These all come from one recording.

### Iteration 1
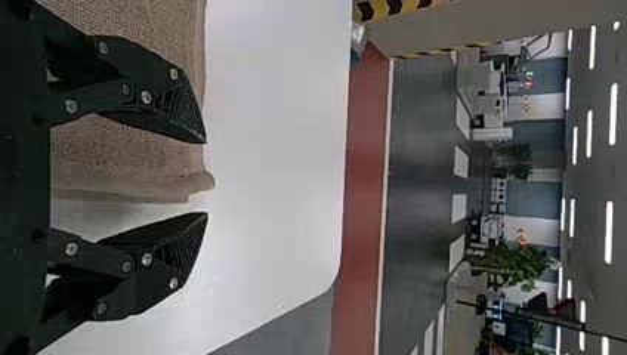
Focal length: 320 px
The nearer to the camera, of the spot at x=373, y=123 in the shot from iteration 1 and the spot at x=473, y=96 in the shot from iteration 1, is the spot at x=373, y=123 in the shot from iteration 1.

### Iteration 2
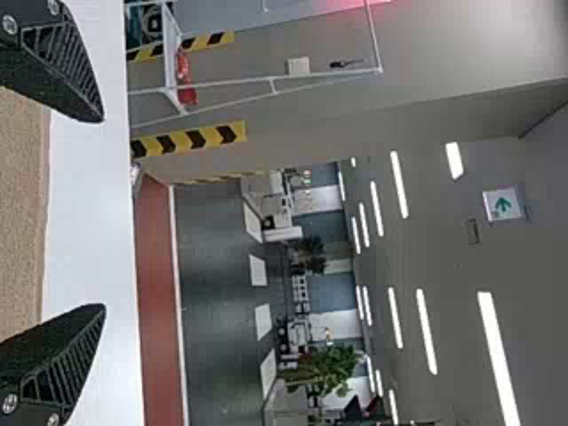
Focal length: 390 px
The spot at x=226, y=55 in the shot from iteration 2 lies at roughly 2.4m from the camera.
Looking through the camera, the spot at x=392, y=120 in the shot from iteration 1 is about 3.1m away.
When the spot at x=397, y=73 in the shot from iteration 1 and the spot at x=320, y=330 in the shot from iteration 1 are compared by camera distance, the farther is the spot at x=397, y=73 in the shot from iteration 1.
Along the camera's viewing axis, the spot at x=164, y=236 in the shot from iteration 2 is 2.9m out.
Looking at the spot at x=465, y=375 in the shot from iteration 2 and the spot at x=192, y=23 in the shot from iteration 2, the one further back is the spot at x=465, y=375 in the shot from iteration 2.
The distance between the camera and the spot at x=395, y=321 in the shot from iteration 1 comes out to 3.4m.
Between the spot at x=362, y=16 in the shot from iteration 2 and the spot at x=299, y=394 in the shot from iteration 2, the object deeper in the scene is the spot at x=299, y=394 in the shot from iteration 2.
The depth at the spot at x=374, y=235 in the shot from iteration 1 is 2.8m.
